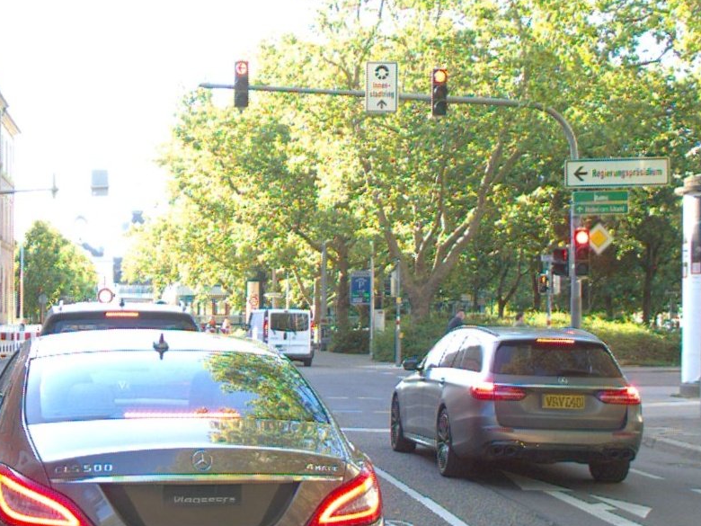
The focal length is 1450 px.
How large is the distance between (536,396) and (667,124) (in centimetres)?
4338

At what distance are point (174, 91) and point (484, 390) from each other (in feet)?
194

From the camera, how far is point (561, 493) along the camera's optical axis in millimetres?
13601

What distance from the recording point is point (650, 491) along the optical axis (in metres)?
14.1

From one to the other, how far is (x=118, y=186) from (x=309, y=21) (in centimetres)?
817

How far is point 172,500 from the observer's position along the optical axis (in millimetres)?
5610

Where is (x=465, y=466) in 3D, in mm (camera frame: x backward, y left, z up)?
(-14666, -1132, -1936)

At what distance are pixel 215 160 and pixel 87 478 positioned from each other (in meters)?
66.1

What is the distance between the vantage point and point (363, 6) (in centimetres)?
5112

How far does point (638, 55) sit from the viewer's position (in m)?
51.1

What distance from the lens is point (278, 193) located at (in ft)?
219

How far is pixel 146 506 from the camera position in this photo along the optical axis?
212 inches

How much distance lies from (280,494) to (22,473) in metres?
1.01

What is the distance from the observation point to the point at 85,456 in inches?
220

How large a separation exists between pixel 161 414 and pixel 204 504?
0.59 meters

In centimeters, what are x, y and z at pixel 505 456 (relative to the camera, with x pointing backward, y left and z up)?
(-1439, -150, -180)

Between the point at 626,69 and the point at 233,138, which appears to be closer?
the point at 626,69

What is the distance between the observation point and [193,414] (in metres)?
6.07

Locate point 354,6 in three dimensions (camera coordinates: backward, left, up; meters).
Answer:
(-50.39, -0.09, 8.37)
